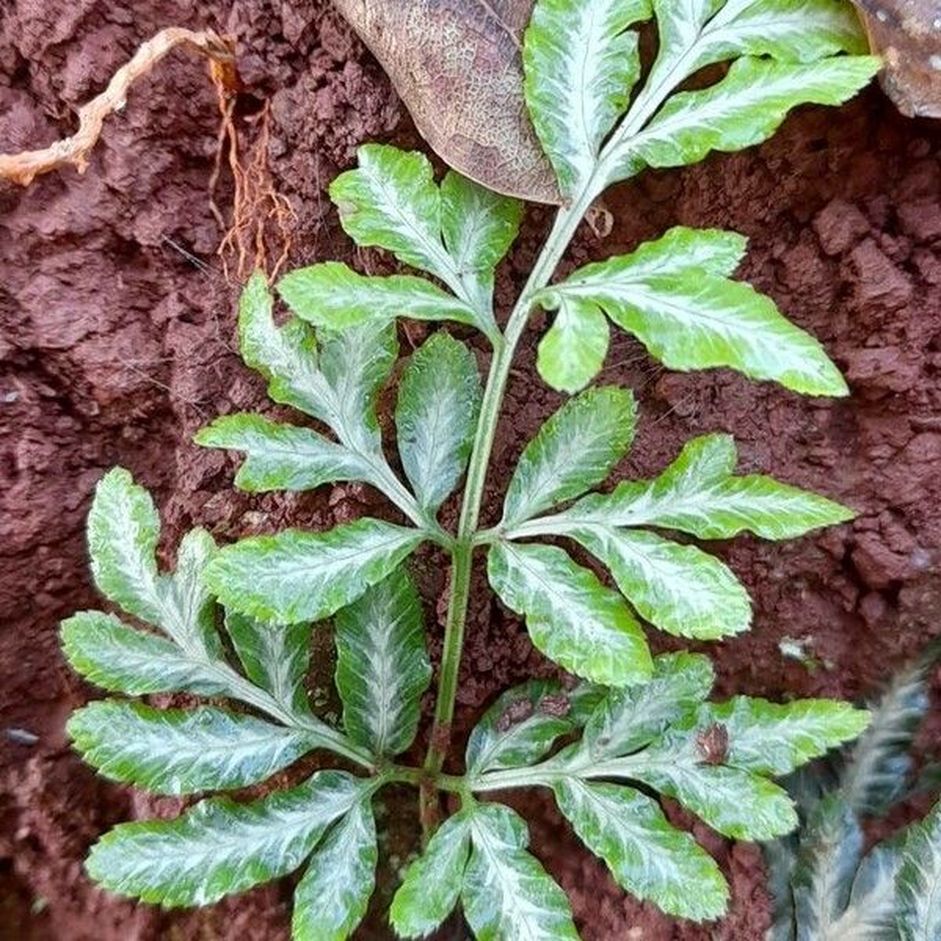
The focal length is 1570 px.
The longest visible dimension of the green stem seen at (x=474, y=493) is 88 mm.
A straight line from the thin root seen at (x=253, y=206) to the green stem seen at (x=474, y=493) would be 51 mm long.
